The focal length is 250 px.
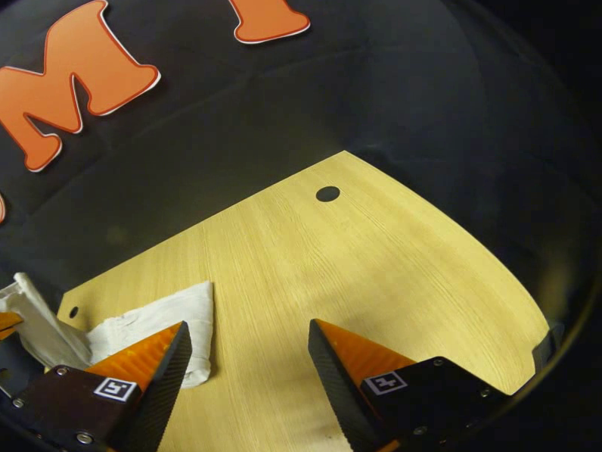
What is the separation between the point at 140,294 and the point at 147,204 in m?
0.256

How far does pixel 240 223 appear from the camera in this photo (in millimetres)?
556

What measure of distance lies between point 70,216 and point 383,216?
2.277 feet

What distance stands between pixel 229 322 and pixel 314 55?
24.01 inches

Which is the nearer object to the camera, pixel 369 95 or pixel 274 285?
pixel 274 285

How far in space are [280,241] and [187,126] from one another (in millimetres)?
319

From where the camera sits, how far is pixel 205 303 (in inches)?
14.75

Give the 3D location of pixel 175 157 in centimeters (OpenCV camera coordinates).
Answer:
(-25.2, -16.4, 43.3)

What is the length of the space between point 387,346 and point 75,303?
888 millimetres

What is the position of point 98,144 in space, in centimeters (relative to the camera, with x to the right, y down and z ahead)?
(-37.5, -18.2, 31.8)

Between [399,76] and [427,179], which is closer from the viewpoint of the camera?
[399,76]

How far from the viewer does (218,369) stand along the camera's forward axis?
0.304 metres

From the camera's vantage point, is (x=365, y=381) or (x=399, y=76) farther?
(x=399, y=76)

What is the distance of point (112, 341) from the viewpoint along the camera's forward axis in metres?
0.327

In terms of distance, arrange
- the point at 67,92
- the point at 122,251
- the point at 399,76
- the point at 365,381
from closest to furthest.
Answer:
the point at 365,381, the point at 67,92, the point at 399,76, the point at 122,251

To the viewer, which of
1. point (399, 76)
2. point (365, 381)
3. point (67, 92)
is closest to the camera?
point (365, 381)

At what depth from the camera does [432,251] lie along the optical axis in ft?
1.132

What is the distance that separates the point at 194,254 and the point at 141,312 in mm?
205

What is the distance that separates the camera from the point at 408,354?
251 mm

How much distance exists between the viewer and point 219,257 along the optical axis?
49.3 centimetres

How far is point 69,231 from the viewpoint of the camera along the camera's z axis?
0.401 meters

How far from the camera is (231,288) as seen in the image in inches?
16.78

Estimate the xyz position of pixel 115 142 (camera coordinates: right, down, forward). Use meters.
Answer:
(-0.344, -0.187, 0.337)
